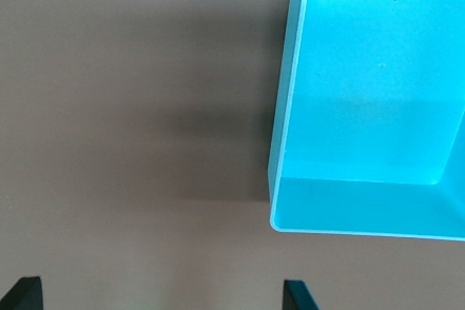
Q1. As viewed from the wrist camera, by how much is the blue box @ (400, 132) above or below the gripper's line? (in mm)
A1. up 33

Q2. what sideways move puts the gripper in line with the blue box? (in mm)
A2. right 262

Q3. Tell me the distance from the viewpoint to the blue box. (in mm) Number only.
A3. 487

